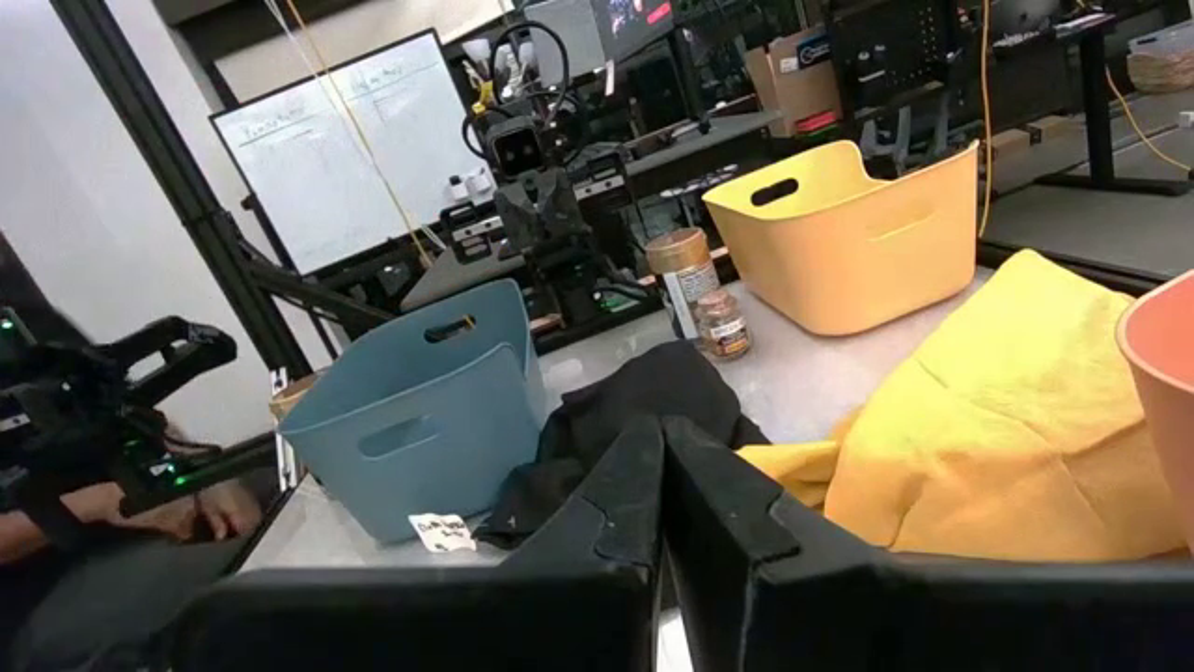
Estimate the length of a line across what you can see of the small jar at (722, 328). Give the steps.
Physical size ~ 6.6 cm
Edges: (712, 291), (731, 359)
Apparent size = sqrt((731 - 712)**2 + (359 - 291)**2) = 71 px
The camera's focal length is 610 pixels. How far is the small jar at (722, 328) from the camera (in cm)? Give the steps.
Depth = focal length * physical size / apparent size = 610 * 6.6 / 71 = 56.7 cm
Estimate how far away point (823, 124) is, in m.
2.282
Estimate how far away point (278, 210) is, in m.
3.179
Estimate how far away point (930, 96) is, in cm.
217.8
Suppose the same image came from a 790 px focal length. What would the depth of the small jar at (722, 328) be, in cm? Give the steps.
Depth = focal length * physical size / apparent size = 790 * 6.6 / 71 = 73.4 cm
